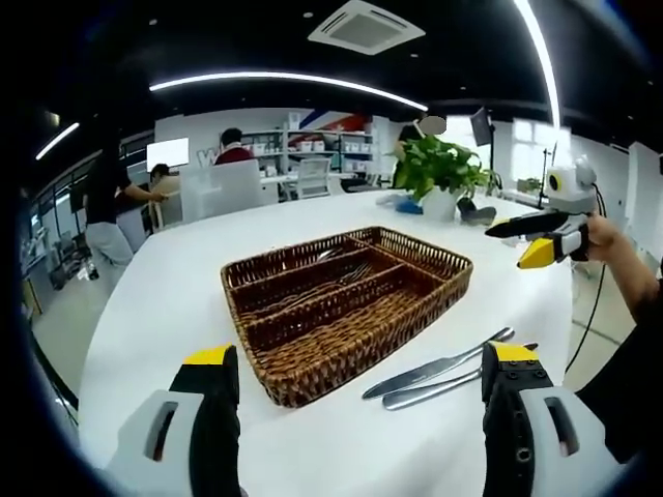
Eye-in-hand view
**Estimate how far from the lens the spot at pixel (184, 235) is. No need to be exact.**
634mm.

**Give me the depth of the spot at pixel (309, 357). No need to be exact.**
219mm.

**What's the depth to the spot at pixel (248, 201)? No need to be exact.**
999mm.

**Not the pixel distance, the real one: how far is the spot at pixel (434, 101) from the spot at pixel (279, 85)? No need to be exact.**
3230mm.

